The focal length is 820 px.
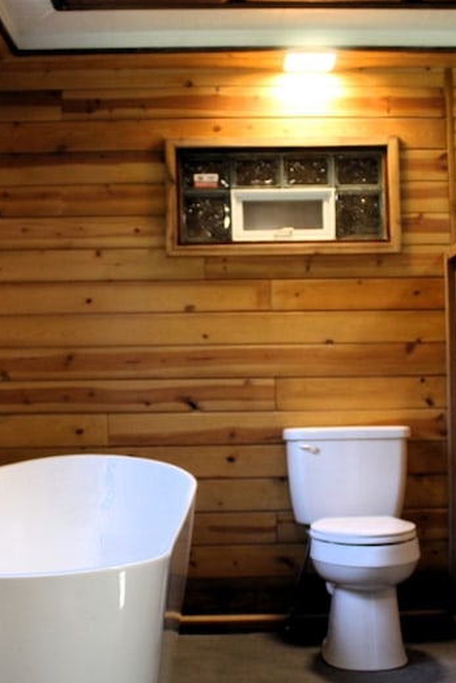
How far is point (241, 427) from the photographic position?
3280 millimetres

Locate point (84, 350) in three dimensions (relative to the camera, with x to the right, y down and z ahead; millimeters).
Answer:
(-580, 40, 3298)

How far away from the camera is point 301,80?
3423 mm

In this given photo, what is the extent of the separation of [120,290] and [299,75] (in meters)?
1.15

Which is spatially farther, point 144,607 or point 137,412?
point 137,412

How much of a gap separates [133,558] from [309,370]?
1047 millimetres

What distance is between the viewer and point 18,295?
3.31m

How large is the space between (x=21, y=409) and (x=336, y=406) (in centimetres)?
127

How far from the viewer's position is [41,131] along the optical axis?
3.39m

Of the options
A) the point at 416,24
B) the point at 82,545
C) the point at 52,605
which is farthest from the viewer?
the point at 416,24

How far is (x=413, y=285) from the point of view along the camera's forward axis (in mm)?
3367

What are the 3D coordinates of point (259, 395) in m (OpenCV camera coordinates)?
(0.13, 0.22, 3.29)

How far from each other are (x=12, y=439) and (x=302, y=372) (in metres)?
1.20

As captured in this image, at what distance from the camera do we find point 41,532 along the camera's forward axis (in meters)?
2.84

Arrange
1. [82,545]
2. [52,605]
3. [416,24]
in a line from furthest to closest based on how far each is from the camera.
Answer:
[416,24] > [82,545] > [52,605]

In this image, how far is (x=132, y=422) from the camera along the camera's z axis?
3.27 metres

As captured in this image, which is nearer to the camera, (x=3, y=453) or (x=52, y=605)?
(x=52, y=605)

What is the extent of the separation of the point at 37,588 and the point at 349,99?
2550 mm

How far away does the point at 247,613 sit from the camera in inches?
126

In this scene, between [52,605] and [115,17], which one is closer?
[52,605]

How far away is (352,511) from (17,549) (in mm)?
1215

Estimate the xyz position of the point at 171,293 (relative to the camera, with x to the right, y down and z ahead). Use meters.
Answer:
(-0.23, -0.19, 3.33)

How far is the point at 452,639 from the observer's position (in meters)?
3.08
